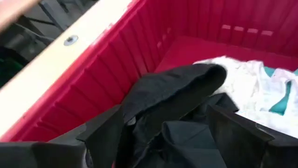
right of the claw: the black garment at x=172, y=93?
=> Yes
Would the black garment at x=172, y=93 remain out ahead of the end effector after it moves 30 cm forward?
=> No
